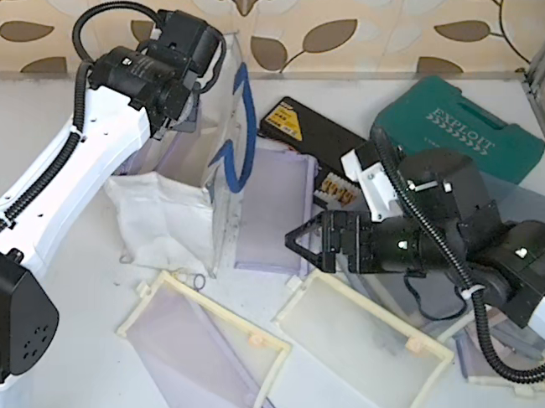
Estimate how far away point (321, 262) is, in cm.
65.6
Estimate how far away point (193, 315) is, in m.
0.907
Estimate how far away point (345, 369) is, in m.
0.865
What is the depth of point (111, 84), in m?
0.586
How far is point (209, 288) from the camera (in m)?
0.953
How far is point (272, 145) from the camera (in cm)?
111.4
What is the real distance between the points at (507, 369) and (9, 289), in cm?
39.2
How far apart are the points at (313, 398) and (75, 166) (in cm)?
52.8
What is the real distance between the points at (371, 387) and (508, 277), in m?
0.401
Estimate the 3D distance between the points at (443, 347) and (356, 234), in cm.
31.2
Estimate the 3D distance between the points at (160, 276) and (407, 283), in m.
0.407
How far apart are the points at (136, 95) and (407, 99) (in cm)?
71.4
